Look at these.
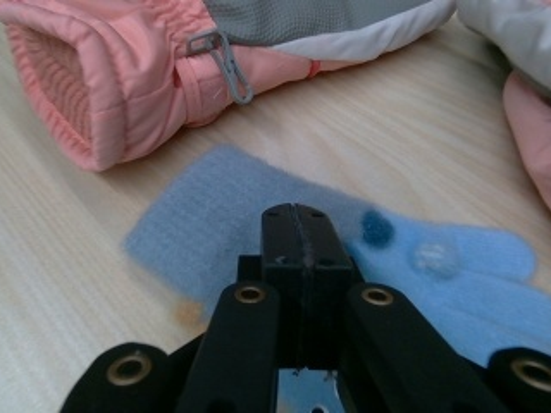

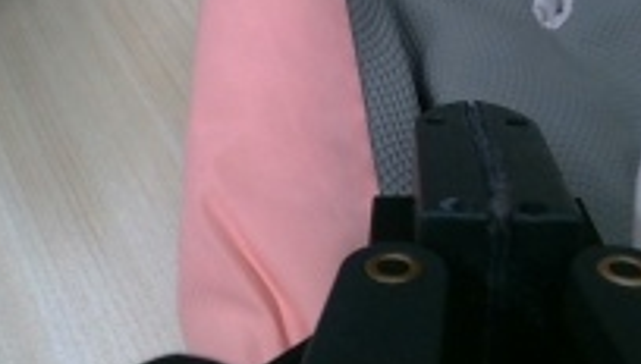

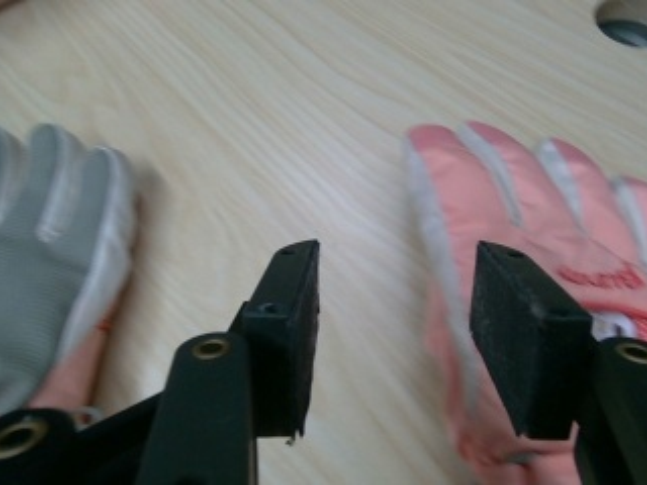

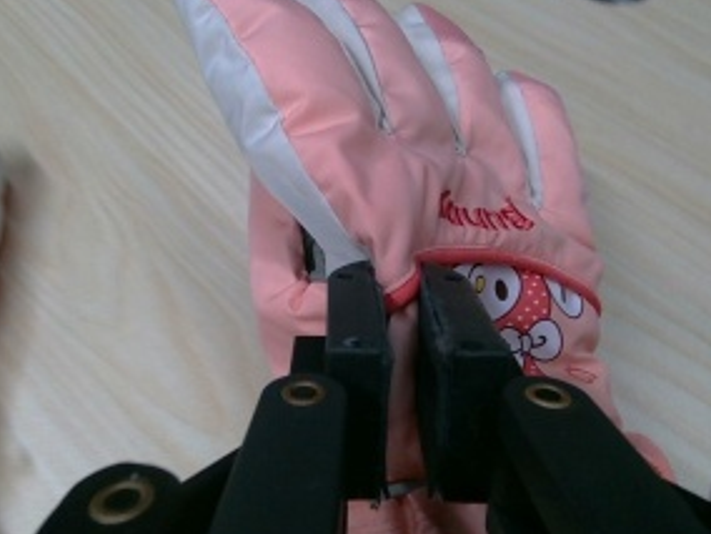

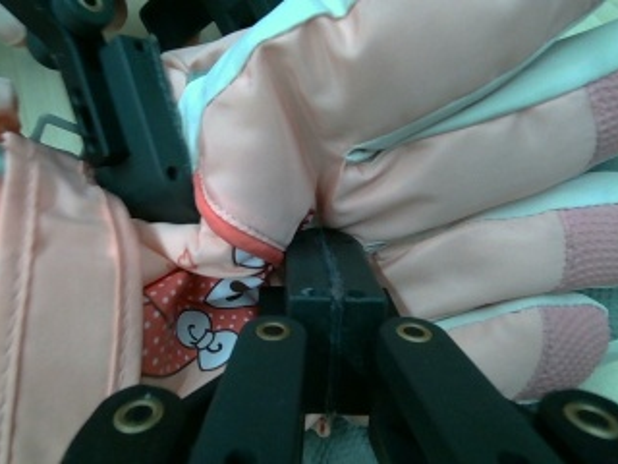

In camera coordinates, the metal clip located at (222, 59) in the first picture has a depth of 13.6 centimeters.
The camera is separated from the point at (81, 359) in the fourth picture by 19.3 centimeters.
